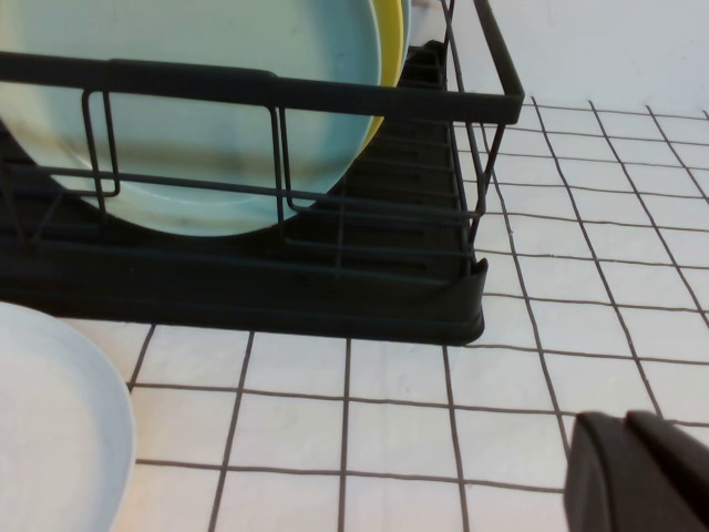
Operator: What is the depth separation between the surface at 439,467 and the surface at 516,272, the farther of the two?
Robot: 91 mm.
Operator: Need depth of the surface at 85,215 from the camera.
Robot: 344 mm.
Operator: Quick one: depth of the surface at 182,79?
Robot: 245 mm.
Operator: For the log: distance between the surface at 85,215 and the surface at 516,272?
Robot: 222 mm.
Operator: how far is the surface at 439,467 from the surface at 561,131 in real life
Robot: 289 mm.
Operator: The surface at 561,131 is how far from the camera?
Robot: 459 mm.
